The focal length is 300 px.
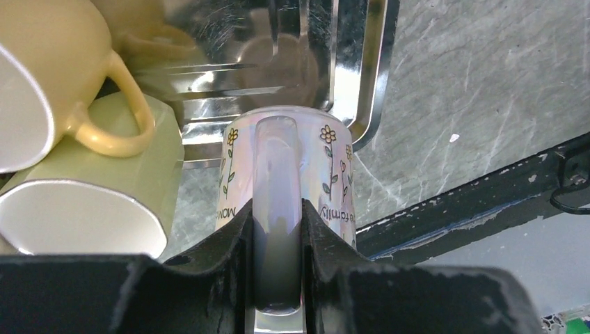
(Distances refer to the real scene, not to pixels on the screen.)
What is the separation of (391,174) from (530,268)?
352 millimetres

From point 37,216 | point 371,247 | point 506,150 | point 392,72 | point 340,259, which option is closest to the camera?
point 340,259

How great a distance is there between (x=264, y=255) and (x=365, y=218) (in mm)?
269

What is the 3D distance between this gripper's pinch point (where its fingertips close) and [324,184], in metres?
0.026

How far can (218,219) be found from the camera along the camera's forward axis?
0.536 ft

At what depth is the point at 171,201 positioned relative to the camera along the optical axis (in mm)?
189

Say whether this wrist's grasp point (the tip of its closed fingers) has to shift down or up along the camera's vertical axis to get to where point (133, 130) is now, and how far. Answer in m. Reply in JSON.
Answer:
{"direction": "up", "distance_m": 0.040}

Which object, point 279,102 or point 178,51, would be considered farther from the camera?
point 279,102

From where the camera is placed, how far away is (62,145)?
15.3 centimetres

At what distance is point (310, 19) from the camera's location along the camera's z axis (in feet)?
0.696

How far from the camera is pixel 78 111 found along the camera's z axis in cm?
14.6

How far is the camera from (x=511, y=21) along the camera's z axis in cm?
22.8

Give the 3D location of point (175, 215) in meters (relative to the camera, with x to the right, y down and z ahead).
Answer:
(-0.128, 0.050, 0.322)

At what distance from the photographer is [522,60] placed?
250 mm

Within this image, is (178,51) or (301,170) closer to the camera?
(301,170)

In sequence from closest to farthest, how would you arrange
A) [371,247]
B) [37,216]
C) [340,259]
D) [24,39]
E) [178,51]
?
[340,259] → [24,39] → [37,216] → [178,51] → [371,247]

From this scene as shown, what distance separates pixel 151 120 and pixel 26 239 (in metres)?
0.093

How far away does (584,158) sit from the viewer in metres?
0.318

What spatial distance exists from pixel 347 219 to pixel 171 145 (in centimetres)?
13.2

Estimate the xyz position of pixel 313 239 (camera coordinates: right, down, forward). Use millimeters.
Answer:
(6, 22, 93)

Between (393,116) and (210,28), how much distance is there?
169mm

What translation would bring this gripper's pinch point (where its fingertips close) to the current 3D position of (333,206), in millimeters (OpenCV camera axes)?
(27, 2, 10)

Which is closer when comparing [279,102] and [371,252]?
[279,102]

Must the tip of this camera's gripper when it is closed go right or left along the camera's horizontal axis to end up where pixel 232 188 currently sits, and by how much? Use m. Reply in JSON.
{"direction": "left", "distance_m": 0.026}

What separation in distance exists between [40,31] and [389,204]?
326 mm

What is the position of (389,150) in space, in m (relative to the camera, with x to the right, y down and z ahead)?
(0.094, -0.018, 0.296)

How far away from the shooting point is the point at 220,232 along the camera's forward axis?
0.098 meters
